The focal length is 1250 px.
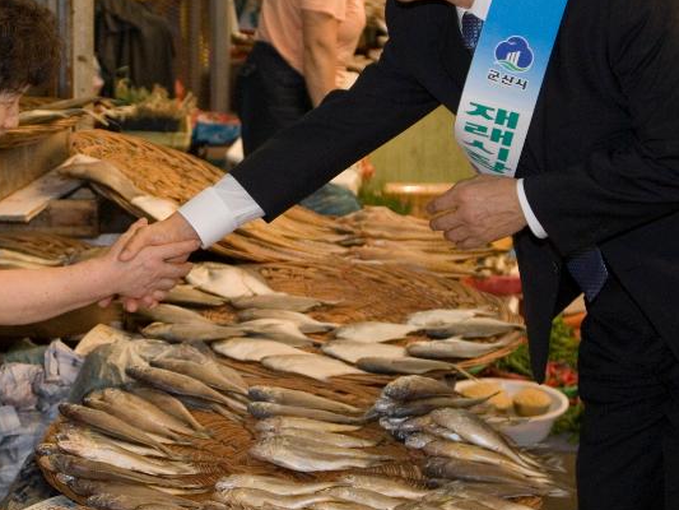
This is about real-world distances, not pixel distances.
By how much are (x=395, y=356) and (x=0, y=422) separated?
1207 mm

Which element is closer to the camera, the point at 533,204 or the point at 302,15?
the point at 533,204

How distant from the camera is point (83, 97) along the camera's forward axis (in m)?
5.81

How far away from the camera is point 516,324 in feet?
13.2

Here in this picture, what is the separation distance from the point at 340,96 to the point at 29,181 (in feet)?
7.44

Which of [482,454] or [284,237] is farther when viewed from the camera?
[284,237]

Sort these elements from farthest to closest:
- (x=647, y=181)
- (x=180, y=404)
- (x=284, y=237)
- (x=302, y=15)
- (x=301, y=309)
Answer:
(x=302, y=15) > (x=284, y=237) > (x=301, y=309) > (x=180, y=404) > (x=647, y=181)

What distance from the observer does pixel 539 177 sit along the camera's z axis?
8.94ft

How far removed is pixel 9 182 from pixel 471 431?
2.54 meters

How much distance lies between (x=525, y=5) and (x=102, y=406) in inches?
55.5

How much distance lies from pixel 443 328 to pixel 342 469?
1.13m

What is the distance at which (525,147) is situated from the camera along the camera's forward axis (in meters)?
2.84

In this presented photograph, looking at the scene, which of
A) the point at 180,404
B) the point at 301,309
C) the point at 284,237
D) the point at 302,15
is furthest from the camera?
the point at 302,15

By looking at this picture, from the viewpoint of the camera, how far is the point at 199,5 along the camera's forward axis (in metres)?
10.2

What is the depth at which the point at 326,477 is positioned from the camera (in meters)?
2.91

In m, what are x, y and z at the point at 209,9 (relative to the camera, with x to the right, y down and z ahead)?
(-1.07, -2.04, 10.28)

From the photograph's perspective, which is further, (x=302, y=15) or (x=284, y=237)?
(x=302, y=15)

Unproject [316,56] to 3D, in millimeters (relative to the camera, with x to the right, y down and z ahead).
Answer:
(-122, -1081, 6844)

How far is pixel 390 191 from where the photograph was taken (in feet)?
25.4

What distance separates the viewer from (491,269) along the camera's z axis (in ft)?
21.6

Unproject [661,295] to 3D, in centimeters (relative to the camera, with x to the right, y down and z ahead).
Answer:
(68, 8, 282)

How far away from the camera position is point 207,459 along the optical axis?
3.01 metres

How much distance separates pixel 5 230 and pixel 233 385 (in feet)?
5.56
